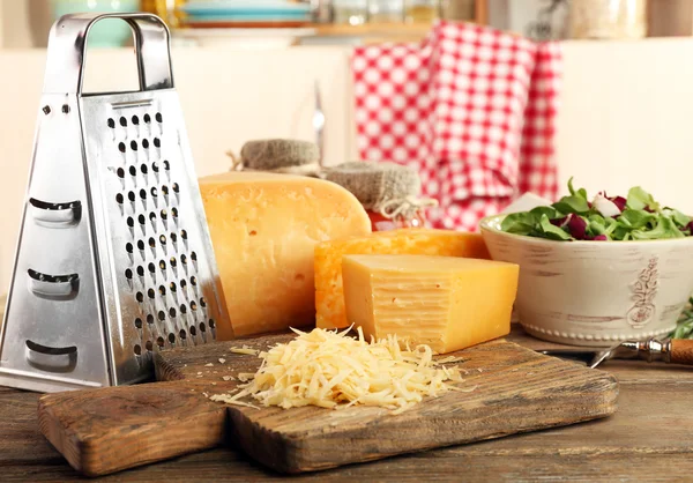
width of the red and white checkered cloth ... 8.3 inches
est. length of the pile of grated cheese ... 4.9 inches
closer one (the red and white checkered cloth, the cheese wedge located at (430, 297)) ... the cheese wedge
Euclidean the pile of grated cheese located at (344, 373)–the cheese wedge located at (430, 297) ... 4.1 inches
